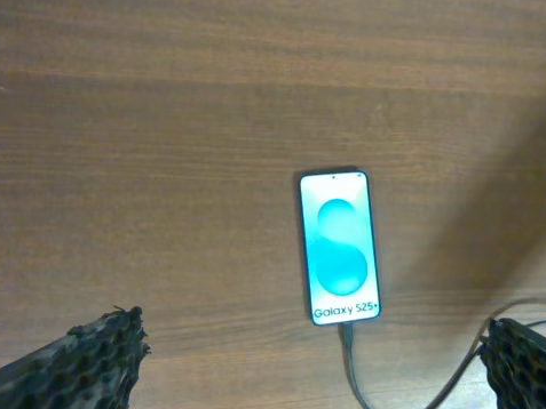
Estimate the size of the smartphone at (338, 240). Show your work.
True size ≈ 15.8 cm
Edge pixels: (333, 173), (346, 322)
Size in the image = √((346 - 333)² + (322 - 173)²) = 150 px
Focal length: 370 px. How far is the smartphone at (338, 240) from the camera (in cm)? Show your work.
Depth = focal length · true size / size in the image = 370 · 15.8 / 150 = 39.0 cm
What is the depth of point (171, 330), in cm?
36.5
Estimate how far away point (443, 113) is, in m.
0.438
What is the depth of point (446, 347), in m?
0.417
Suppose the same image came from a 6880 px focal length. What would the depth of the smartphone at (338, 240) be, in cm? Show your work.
Depth = focal length · true size / size in the image = 6880 · 15.8 / 150 = 724.7 cm
